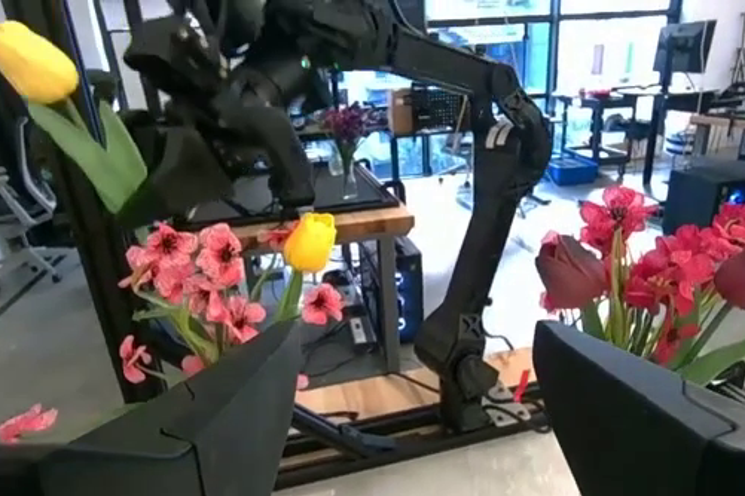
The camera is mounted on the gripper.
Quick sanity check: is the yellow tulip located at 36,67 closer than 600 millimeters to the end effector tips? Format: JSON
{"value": true}
